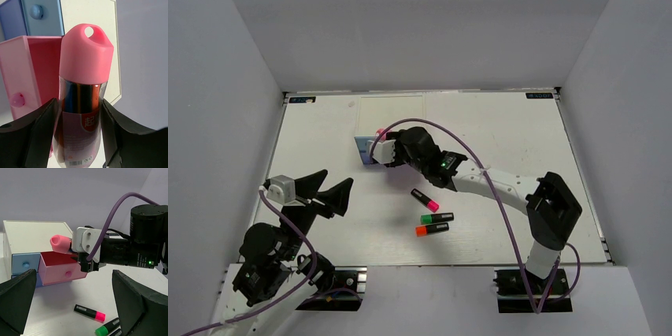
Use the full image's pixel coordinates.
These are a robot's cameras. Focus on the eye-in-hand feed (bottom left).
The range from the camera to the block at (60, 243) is 34.3cm.
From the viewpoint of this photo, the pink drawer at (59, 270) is 41.9cm away.
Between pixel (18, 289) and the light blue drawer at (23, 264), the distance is 33.3cm.
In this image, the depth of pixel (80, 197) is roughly 80.8cm.
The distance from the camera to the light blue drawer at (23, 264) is 41.4cm.
